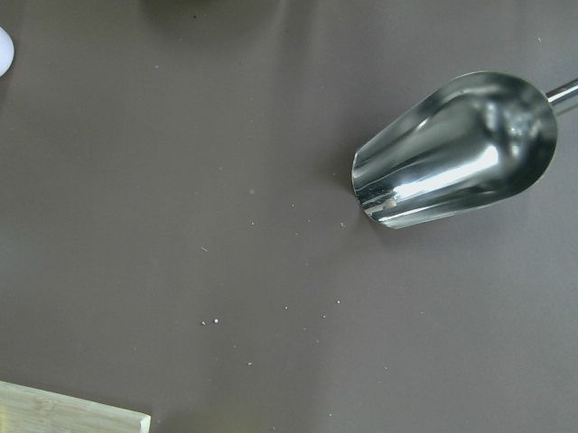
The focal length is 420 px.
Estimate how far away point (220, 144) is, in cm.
36.6
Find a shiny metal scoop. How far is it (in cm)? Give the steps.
Position in the image: (476, 142)
Edges: (451, 81), (485, 205)
Size in the image = √((485 - 451)² + (205 - 81)²) = 129 px
Actual size ≈ 9.5 cm
Distance from the camera = focal length · actual size / size in the image = 420 · 9.5 / 129 = 30.9 cm
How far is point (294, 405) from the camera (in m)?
0.330
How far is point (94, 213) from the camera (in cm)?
37.3
